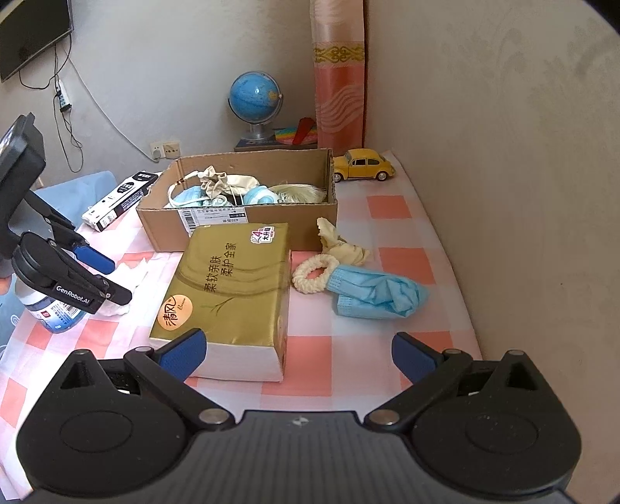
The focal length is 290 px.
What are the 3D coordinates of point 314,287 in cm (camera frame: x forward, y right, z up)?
(27.4, 1.3, -2.1)

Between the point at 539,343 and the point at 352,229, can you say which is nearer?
the point at 539,343

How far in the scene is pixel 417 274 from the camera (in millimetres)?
288

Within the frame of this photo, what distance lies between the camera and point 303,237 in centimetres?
30.5

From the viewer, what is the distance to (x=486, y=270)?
227 millimetres

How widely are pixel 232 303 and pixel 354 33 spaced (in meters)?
0.808

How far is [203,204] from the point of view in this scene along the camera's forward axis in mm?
343

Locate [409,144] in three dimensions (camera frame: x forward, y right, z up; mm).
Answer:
(432, 183, 204)

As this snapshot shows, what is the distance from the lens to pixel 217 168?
390mm

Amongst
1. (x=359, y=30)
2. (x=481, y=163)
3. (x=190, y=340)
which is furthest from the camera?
(x=359, y=30)

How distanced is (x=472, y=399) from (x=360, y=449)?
32mm

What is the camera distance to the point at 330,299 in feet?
0.898

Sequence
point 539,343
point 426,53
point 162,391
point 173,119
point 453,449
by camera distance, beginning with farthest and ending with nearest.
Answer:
point 173,119 > point 426,53 > point 539,343 > point 162,391 > point 453,449

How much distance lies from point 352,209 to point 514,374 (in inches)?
13.06

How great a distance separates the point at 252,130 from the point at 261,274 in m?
1.045

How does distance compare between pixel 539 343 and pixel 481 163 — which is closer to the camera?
pixel 539 343

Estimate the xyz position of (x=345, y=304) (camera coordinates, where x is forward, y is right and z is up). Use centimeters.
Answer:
(25.0, 3.9, -3.3)

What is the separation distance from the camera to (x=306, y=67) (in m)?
1.004

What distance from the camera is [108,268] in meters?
0.264

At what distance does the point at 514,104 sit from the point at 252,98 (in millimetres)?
981

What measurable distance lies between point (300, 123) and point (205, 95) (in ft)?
1.491

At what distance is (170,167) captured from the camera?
0.363 meters

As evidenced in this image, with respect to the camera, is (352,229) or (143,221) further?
(352,229)
